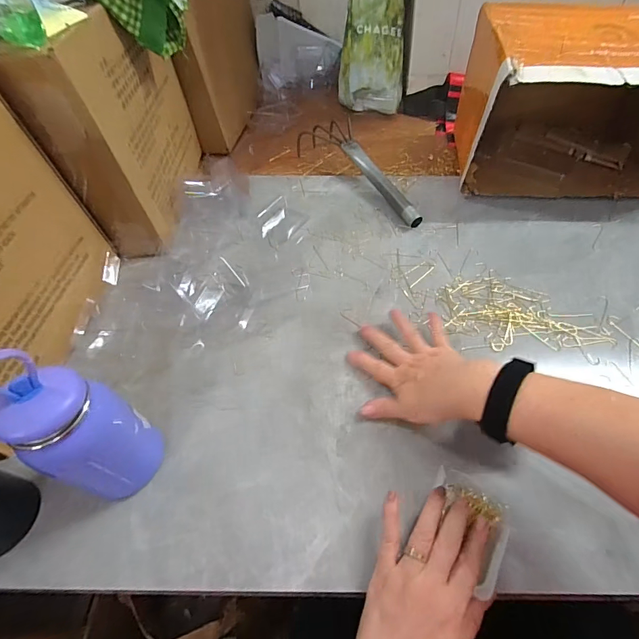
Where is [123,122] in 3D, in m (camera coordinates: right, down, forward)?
(-0.237, -0.245, 0.496)

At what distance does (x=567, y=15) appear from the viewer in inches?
22.32

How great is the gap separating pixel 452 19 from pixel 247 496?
2.974ft

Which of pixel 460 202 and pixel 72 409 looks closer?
pixel 72 409

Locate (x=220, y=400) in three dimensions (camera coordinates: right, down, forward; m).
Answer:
(-0.109, 0.091, 0.458)

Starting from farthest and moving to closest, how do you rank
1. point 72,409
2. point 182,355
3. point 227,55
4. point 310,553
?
1. point 227,55
2. point 182,355
3. point 310,553
4. point 72,409

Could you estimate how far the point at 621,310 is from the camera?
0.478 m

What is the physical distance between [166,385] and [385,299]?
0.290m

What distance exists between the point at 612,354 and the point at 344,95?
28.43 inches

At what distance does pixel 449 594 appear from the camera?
0.981 ft

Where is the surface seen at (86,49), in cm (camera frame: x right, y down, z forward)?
(-24.4, -28.9, 43.0)

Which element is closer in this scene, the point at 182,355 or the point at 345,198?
the point at 182,355

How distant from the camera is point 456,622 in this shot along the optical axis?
29.1cm

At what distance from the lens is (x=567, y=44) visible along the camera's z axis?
51.9 centimetres

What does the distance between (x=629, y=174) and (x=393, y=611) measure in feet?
2.695

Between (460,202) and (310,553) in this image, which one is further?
(460,202)

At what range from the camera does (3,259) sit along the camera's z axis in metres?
0.426

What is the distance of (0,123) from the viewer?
0.408m

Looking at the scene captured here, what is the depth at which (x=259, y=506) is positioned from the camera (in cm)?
38.8

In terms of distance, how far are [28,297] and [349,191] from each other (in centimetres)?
47.1

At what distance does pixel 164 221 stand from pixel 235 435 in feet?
1.139

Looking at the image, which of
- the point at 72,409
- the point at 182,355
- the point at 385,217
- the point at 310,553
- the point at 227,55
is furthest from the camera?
the point at 227,55

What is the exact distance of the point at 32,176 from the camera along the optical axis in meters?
0.447
